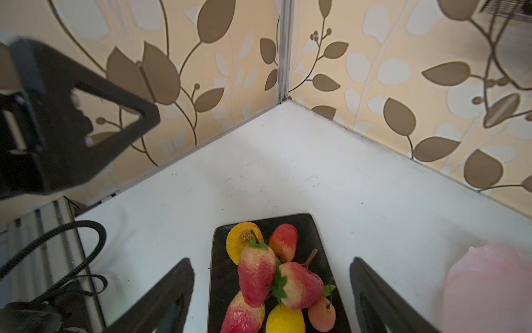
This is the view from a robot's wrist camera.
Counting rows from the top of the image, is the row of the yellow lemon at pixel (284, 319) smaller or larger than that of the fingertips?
The row number is larger for the yellow lemon at pixel (284, 319).
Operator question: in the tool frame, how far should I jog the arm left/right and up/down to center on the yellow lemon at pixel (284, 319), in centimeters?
Go 1.8cm to the right and 19.7cm down.
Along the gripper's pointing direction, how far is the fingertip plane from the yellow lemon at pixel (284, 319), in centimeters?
7.0cm in the pointing direction.
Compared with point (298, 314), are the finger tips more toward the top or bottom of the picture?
The finger tips are nearer the top of the picture than point (298, 314).
